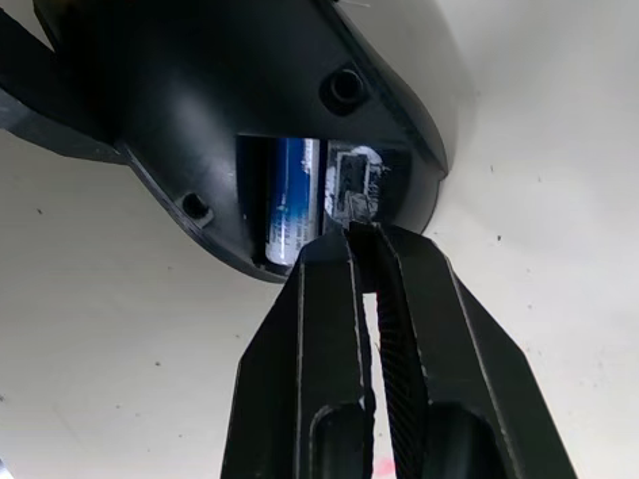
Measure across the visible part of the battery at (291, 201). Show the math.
Actual size: about 1.1 cm
Edges: (271, 200), (318, 204)
Apparent size = sqrt((318 - 271)^2 + (204 - 200)^2) = 47 px
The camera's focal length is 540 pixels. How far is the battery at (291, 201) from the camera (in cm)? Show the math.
Distance from the camera = focal length * actual size / apparent size = 540 * 1.1 / 47 = 12.6 cm
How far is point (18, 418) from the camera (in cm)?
18.2
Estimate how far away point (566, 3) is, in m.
0.123
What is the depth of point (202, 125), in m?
0.114
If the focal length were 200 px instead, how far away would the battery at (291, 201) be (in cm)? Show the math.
Distance from the camera = focal length * actual size / apparent size = 200 * 1.1 / 47 = 4.7 cm
